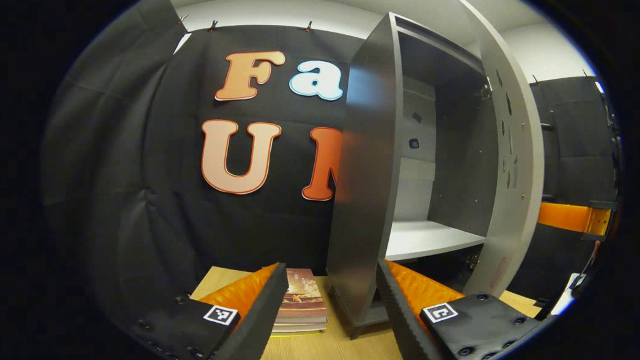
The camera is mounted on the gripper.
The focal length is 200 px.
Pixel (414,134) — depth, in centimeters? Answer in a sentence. In camera coordinates, pixel (414,134) has a depth of 62.2 cm.
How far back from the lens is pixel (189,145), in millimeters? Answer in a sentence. The camera sees pixel (189,145) at a depth of 651 mm.
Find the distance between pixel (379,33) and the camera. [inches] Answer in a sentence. Seen from the camera, pixel (379,33) lies at a depth of 13.3 in.
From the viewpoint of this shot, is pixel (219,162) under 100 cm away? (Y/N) Y
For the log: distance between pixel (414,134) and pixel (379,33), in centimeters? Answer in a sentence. In the real scene, pixel (414,134) and pixel (379,33) are separated by 41.2 cm, point to point.
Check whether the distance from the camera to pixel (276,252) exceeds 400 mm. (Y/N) Y
